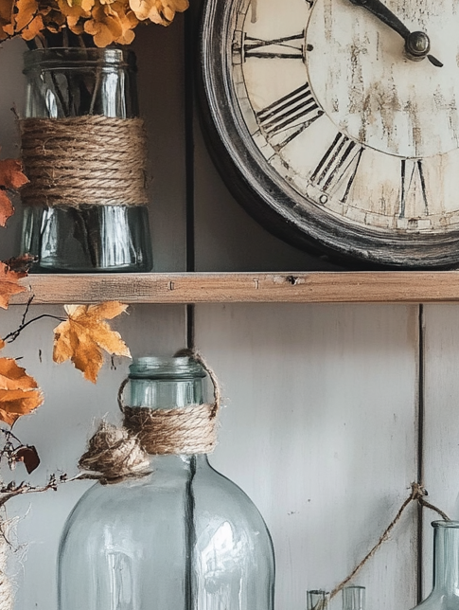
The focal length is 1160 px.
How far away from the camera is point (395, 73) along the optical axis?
1017 mm

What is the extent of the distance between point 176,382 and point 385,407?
0.73 feet

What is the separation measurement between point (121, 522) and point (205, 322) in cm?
21

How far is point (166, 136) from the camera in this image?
1.08 m

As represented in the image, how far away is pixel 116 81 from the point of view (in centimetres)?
101

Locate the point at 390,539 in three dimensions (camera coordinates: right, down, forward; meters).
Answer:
(0.15, 0.22, 1.10)

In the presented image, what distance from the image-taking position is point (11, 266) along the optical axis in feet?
2.93

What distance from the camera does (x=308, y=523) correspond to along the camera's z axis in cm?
110

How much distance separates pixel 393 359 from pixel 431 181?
18 cm

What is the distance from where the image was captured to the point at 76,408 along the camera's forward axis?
1098 mm

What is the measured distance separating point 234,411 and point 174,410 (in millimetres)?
135

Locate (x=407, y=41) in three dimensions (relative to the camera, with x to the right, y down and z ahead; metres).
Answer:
(0.15, -0.23, 1.01)

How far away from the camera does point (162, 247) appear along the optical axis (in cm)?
109

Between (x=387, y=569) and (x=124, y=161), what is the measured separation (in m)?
0.45

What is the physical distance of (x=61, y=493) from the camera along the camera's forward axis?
1.10 metres

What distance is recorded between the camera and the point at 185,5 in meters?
0.97

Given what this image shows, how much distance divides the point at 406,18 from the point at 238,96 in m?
0.16

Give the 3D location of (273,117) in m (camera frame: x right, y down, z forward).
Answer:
(0.04, -0.16, 1.02)
